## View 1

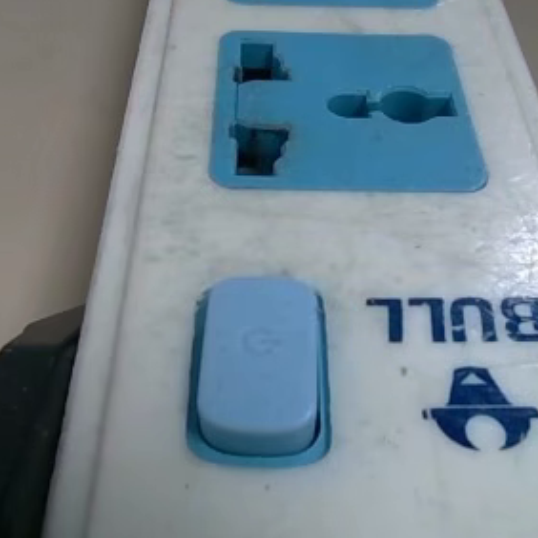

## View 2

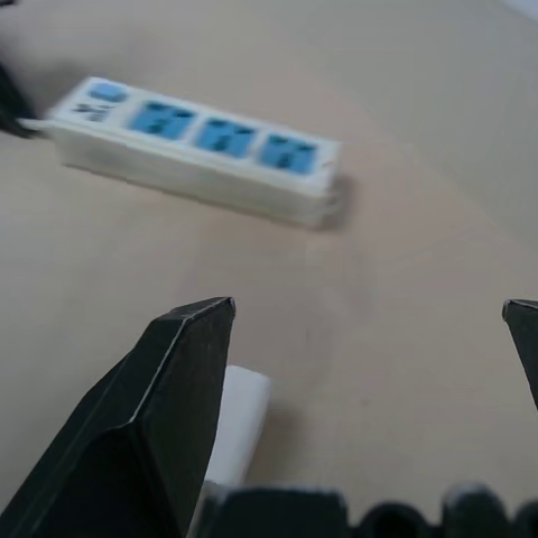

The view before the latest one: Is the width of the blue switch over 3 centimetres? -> No.
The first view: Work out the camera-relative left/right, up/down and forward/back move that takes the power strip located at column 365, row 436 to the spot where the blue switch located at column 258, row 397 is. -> Left: 0.9 centimetres, up: 0.4 centimetres and back: 0.1 centimetres.
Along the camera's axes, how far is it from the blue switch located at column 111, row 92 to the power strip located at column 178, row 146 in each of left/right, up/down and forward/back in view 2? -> Right: 4.6 centimetres, down: 3.7 centimetres and back: 1.3 centimetres.
